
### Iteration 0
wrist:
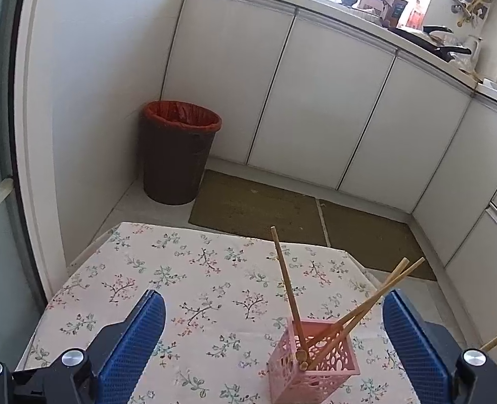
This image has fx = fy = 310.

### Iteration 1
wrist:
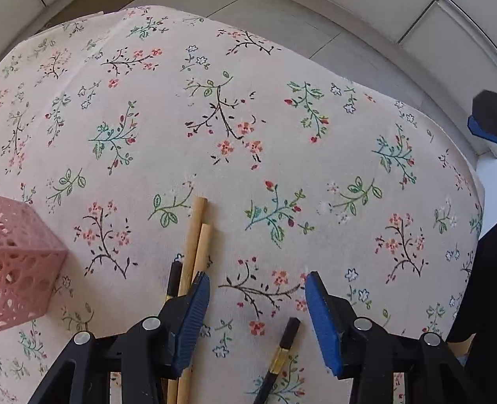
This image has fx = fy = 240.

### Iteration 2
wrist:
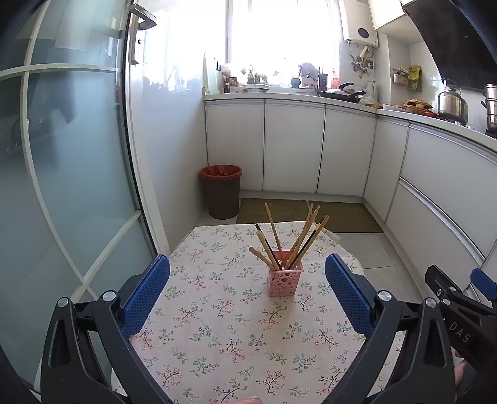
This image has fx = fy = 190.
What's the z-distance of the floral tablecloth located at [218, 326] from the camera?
Close to 363 millimetres.
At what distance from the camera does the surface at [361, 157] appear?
Maybe 1190 millimetres.
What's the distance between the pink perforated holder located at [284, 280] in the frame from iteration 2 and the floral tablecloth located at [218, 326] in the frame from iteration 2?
The distance is about 190 millimetres.
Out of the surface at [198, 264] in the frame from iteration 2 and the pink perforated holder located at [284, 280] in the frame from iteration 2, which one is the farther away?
The surface at [198, 264] in the frame from iteration 2 is the farther one.
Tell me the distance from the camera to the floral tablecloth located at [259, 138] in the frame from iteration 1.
That's 163 millimetres.
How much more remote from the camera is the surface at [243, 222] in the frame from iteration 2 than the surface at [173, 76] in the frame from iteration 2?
The surface at [243, 222] in the frame from iteration 2 is 492 millimetres farther back.
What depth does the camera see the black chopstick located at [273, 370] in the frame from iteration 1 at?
About 132 millimetres from the camera.
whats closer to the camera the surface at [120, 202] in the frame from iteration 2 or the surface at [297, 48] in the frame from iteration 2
That's the surface at [120, 202] in the frame from iteration 2.
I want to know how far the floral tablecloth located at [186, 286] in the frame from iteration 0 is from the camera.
It's roughly 460 millimetres from the lens.
